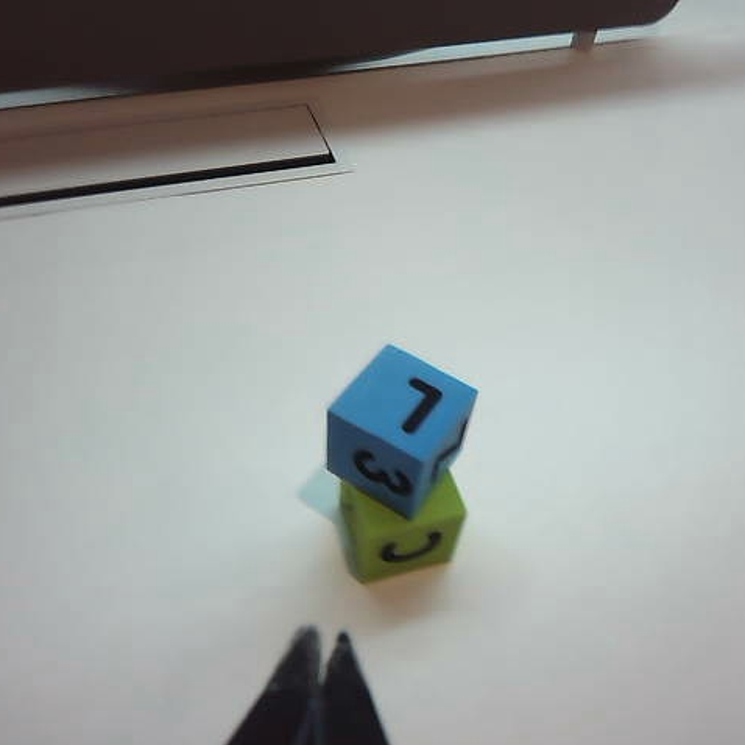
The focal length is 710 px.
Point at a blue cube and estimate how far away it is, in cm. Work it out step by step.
Location: (398, 424)
Edges: (359, 489), (432, 367)
Apparent size = √((432 − 359)² + (489 − 367)²) = 142 px
True size ≈ 6.7 cm
Depth = focal length × true size ÷ apparent size = 710 × 6.7 ÷ 142 = 33.5 cm
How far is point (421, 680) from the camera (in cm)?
33.6
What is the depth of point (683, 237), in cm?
56.7
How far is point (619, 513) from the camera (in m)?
0.402
